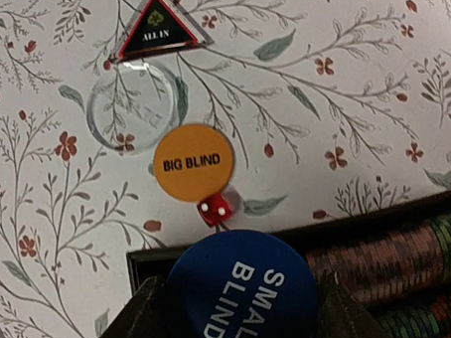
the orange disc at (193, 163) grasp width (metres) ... 0.050
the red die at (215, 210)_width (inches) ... 0.7
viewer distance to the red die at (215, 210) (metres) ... 0.189
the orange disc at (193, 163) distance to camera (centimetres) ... 20.2
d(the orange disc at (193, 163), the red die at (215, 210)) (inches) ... 1.2
